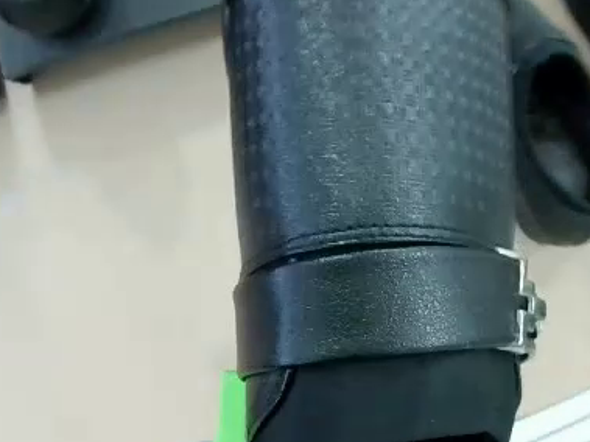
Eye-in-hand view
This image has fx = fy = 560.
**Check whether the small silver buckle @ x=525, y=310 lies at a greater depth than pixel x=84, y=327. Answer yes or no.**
No.

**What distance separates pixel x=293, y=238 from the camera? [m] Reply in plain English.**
Pixel x=293, y=238 lies at roughly 0.108 metres from the camera.

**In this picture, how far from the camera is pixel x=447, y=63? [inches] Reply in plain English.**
Pixel x=447, y=63 is at a depth of 4.4 inches.

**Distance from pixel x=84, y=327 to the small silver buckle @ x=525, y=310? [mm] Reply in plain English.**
The distance of the small silver buckle @ x=525, y=310 from pixel x=84, y=327 is about 370 millimetres.

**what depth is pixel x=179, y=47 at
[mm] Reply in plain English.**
The estimated depth of pixel x=179, y=47 from the camera is 434 millimetres.

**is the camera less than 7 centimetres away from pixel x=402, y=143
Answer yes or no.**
No.

